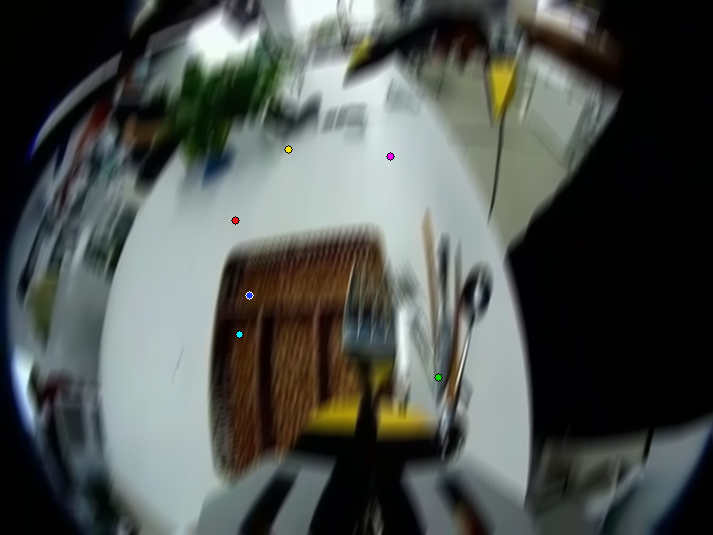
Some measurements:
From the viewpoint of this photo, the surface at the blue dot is 35 cm away.
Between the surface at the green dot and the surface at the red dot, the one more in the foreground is the surface at the green dot.
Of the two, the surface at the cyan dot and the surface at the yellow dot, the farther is the surface at the yellow dot.
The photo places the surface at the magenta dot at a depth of 44 cm.
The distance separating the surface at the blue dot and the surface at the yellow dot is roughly 40 cm.
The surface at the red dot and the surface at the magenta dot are 36 cm apart.
